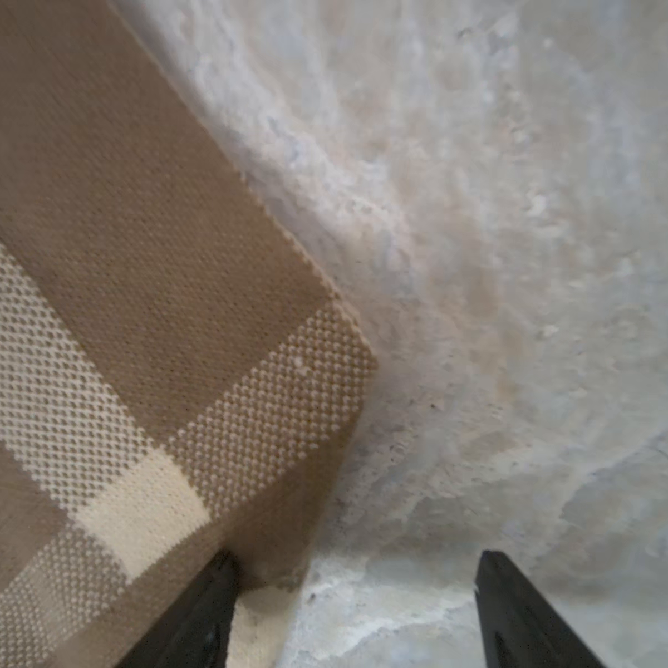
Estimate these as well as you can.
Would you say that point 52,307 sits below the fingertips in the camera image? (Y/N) N
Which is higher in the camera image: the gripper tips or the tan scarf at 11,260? the tan scarf at 11,260
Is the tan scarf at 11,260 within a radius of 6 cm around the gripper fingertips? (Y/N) N
